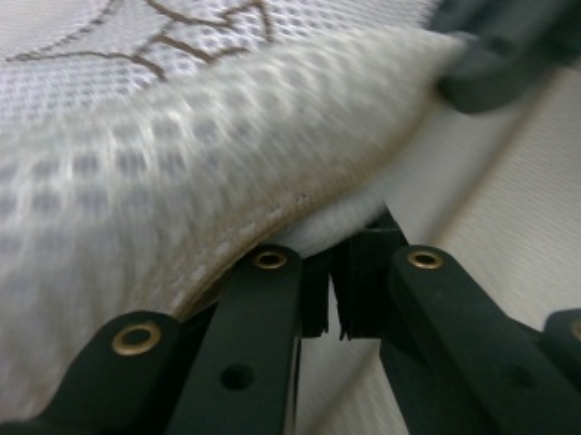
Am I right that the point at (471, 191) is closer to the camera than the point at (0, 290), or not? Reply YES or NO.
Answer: NO.
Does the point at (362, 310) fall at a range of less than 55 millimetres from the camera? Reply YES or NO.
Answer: NO.
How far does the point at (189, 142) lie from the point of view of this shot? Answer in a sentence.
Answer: From where the picture was taken, the point at (189, 142) is about 74 millimetres away.
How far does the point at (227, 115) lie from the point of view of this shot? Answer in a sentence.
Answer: The point at (227, 115) appears at a camera distance of 75 millimetres.
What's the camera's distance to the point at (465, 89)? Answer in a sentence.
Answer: The distance from the camera to the point at (465, 89) is 82 millimetres.
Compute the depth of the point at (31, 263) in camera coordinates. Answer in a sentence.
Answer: The point at (31, 263) appears at a camera distance of 72 millimetres.
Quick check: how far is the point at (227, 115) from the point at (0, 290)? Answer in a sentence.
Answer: The actual distance between the point at (227, 115) and the point at (0, 290) is close to 52 millimetres.
